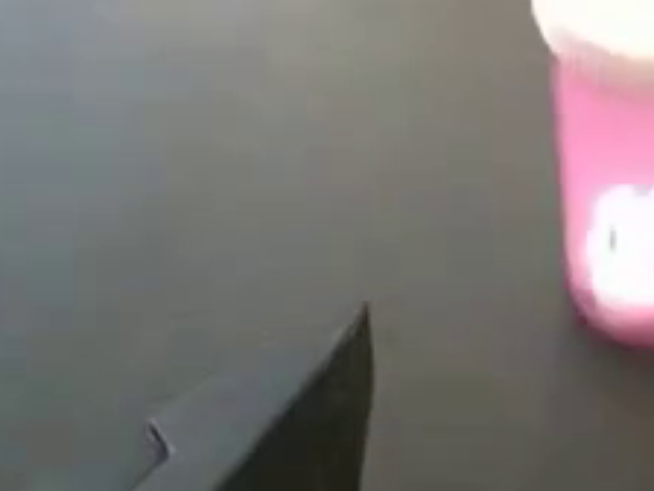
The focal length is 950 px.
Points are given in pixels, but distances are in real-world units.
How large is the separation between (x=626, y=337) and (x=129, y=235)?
7.8 cm

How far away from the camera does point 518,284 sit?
135 millimetres

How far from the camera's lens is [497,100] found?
0.15 meters

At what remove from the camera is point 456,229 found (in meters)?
0.14

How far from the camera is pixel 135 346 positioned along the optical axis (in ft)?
0.48

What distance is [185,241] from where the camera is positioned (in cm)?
15.4

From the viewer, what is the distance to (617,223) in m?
0.10

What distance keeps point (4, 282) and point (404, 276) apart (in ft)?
0.20

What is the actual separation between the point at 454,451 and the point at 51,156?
0.288 ft

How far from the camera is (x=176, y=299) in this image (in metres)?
0.15

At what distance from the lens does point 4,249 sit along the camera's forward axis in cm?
16.1

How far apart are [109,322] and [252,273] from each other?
21mm

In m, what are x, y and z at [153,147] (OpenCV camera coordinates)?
(-0.028, -0.016, 0.167)

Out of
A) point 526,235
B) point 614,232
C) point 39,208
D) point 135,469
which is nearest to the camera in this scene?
point 135,469

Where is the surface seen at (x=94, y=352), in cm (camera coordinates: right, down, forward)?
(-3.2, 1.5, 14.6)

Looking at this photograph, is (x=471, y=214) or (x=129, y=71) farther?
(x=129, y=71)

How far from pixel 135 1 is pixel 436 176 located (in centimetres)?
7.5

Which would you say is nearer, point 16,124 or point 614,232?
point 614,232

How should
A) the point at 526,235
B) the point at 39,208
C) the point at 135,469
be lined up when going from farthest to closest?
the point at 39,208 → the point at 526,235 → the point at 135,469

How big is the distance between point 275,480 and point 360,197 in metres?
0.08

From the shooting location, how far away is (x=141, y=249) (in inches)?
6.10

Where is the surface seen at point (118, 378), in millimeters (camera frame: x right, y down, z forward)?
(-28, 18, 143)

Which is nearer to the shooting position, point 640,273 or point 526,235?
point 640,273
